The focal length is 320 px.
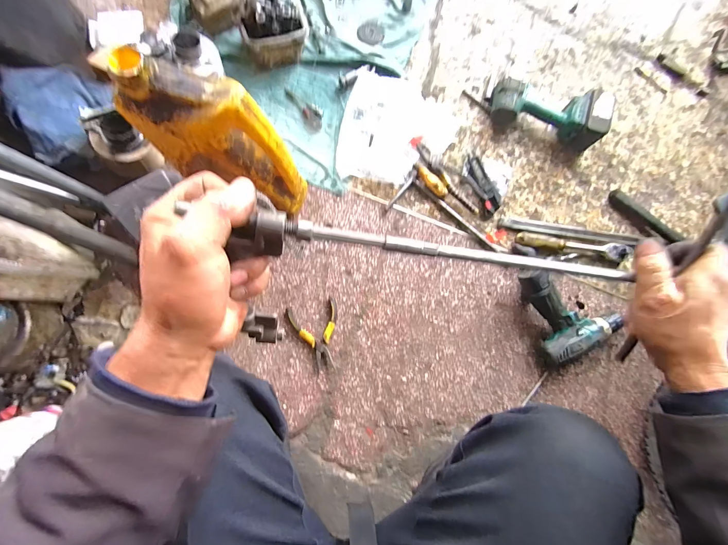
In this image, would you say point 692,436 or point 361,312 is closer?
point 692,436

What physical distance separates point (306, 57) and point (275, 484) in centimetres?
82.1

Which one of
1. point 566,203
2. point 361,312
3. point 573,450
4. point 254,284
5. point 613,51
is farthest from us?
point 613,51

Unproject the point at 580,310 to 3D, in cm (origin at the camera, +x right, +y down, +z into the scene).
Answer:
(47.1, 8.2, 69.0)

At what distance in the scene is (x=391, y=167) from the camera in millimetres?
697

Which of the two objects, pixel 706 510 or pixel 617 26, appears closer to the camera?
pixel 706 510

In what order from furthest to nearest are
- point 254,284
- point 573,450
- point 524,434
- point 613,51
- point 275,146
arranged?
point 613,51 → point 275,146 → point 524,434 → point 573,450 → point 254,284

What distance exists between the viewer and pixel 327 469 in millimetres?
601

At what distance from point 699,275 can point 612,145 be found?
2.178 ft

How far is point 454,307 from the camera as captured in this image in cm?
66.8

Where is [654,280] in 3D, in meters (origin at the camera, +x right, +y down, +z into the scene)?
(0.246, 0.007, 0.269)

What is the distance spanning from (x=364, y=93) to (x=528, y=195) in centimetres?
43.3

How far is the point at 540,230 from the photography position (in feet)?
2.311

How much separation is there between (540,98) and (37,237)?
1.072 m

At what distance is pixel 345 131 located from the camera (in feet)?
2.282

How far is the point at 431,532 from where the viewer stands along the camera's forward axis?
1.095 ft

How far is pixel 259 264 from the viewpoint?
22.9 cm

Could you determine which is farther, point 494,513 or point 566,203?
point 566,203

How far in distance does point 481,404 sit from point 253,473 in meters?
0.497

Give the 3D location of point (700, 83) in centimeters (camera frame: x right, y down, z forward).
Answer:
(85.4, -48.0, 80.4)

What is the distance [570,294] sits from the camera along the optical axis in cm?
69.6

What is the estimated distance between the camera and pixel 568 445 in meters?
0.281

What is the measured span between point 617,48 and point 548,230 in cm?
54.1
